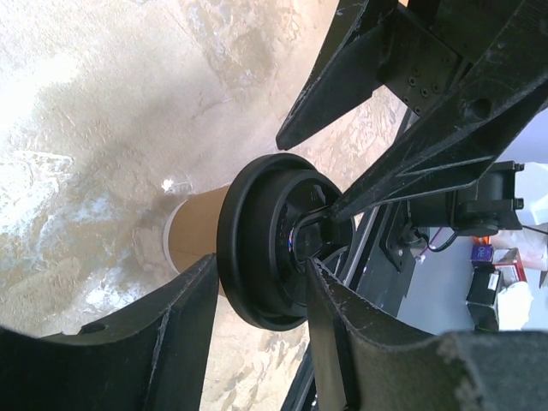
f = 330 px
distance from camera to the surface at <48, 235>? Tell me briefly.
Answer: Looks like 0.18 meters.
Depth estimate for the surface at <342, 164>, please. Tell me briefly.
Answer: Estimated at 0.40 meters.
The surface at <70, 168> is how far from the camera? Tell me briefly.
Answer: Roughly 0.19 meters.
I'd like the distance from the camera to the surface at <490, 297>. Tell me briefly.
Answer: The surface at <490, 297> sits about 0.72 meters away.
